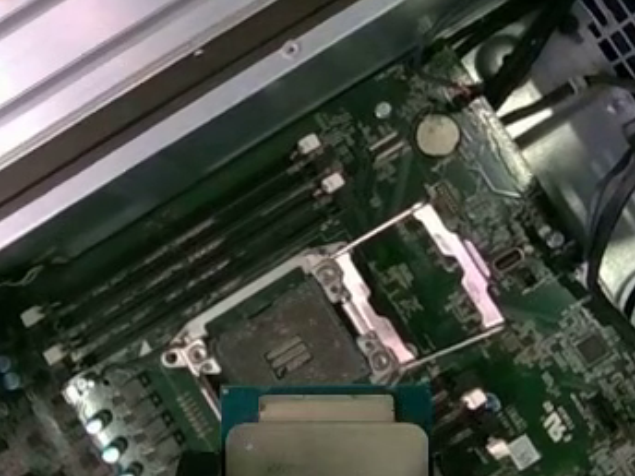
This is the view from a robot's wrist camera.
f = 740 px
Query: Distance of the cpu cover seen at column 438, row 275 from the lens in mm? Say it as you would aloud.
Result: three hundred forty-seven millimetres
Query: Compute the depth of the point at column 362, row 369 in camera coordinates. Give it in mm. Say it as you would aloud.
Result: three hundred forty-one millimetres
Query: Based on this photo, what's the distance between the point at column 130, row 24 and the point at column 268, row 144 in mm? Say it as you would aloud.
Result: one hundred millimetres
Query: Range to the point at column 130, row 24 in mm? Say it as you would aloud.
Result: three hundred sixty-four millimetres
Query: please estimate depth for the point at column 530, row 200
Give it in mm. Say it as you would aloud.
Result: three hundred forty-nine millimetres
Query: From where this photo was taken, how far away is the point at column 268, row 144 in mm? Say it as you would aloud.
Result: three hundred forty-two millimetres
